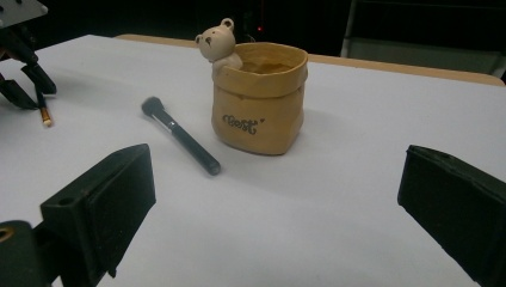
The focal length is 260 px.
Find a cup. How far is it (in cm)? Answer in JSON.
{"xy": [259, 107], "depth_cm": 19.8}
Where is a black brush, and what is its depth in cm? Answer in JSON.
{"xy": [181, 139], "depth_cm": 24.1}
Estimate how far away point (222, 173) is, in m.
0.216
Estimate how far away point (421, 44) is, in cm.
137.3
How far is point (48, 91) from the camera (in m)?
0.343
